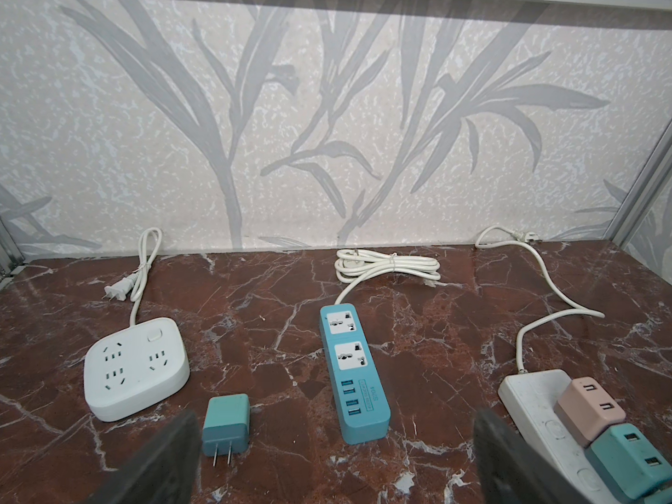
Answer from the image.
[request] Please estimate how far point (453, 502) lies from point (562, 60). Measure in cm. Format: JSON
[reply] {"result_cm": 60.4}
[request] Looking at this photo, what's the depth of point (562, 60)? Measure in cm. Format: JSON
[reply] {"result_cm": 49.8}
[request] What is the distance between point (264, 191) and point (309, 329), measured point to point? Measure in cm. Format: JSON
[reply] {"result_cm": 25.5}
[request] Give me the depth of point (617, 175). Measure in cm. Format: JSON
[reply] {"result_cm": 62.1}
